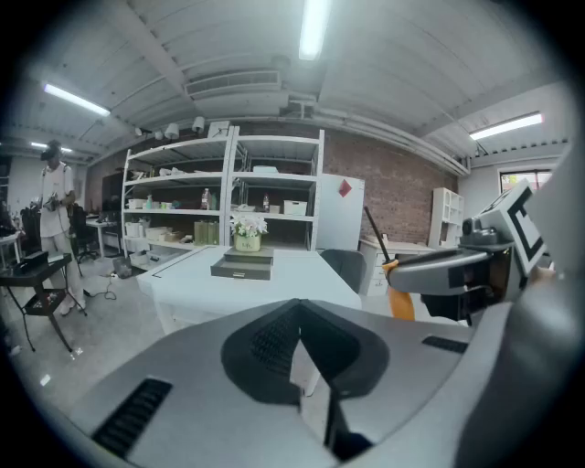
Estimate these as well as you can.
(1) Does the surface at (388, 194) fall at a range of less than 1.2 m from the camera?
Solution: No
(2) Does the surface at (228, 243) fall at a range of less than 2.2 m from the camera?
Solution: Yes
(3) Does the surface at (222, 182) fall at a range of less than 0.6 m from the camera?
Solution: No
